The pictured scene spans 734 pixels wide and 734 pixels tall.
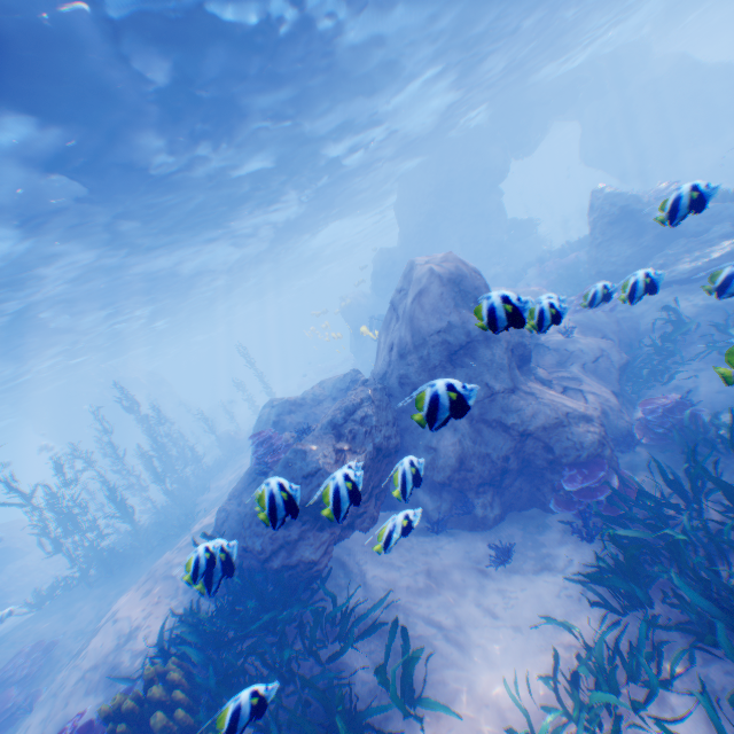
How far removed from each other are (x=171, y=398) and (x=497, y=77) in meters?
44.1

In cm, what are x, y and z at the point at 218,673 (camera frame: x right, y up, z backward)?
(-250, -516, -617)

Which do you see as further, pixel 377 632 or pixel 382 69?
pixel 382 69

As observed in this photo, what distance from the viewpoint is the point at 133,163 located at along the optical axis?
11.7 m

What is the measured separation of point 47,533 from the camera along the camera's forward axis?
14.7 metres

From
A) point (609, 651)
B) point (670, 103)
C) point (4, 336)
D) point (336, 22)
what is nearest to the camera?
point (609, 651)

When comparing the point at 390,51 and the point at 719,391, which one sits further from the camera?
the point at 390,51

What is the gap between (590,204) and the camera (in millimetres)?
15656

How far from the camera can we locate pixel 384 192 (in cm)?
3244

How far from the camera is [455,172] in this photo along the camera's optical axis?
29.4m

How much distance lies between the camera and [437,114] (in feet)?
70.8

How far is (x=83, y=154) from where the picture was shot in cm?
1027

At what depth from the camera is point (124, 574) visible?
15.6 meters

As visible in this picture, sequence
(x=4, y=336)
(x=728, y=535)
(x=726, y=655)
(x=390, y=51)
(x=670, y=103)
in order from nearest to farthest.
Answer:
1. (x=726, y=655)
2. (x=728, y=535)
3. (x=390, y=51)
4. (x=4, y=336)
5. (x=670, y=103)

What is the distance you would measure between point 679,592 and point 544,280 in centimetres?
2005

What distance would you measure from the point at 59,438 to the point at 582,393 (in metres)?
48.4

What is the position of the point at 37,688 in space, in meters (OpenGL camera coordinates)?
(-9.79, -9.55, -10.90)

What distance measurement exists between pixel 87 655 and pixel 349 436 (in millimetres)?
7919

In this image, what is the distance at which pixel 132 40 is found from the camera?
26.3 feet

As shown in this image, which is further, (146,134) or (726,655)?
(146,134)

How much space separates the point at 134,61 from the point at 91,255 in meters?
9.97

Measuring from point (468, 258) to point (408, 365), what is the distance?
25.4 metres

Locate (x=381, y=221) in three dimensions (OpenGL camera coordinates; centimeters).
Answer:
(179, 1807, -4572)
